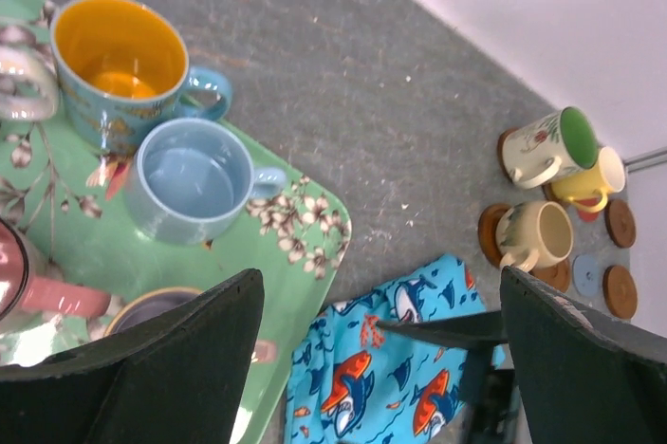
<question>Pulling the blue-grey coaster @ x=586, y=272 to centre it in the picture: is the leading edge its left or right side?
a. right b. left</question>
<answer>b</answer>
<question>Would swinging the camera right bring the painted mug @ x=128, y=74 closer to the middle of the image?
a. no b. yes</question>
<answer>a</answer>
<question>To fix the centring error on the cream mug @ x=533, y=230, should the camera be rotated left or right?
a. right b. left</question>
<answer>a</answer>
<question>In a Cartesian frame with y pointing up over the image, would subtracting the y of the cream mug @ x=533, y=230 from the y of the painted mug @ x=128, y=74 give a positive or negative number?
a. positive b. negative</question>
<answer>a</answer>
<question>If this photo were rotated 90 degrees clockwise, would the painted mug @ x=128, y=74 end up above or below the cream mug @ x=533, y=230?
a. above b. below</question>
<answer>a</answer>
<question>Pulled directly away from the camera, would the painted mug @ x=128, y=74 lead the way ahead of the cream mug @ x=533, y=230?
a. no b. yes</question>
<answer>a</answer>
